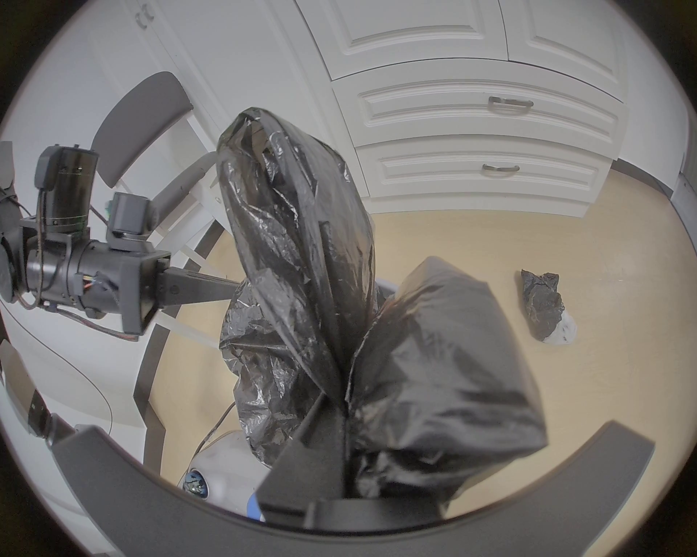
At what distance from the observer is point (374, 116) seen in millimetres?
365

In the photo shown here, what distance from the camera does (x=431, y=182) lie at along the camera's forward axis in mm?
497

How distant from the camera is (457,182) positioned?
0.47m

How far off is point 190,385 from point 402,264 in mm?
904

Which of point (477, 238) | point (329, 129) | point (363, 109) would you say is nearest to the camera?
point (363, 109)

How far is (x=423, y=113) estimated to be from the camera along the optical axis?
13.01 inches

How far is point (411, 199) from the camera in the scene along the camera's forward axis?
57.8 centimetres

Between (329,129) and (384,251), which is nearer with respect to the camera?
(329,129)

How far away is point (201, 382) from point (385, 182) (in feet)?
3.11

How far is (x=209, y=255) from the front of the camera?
0.98 m

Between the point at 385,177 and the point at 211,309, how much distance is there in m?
0.86

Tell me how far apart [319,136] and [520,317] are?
2.285ft

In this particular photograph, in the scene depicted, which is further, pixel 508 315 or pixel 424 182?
pixel 424 182

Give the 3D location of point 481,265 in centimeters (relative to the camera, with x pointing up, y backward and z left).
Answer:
(3.6, -44.1, -35.9)

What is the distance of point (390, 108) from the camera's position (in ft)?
1.12

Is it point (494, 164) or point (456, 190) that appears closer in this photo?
point (494, 164)

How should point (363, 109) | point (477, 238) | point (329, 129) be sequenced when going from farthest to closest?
point (477, 238), point (329, 129), point (363, 109)

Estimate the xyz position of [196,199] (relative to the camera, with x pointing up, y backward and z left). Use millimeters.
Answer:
(138, -256, 265)

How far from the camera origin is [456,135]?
1.155 feet

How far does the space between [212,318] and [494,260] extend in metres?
1.02

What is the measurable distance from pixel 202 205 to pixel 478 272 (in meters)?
0.63

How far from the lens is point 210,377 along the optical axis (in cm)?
52.9

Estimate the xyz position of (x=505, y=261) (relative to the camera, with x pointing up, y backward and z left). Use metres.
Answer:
(0.048, -0.420, -0.429)
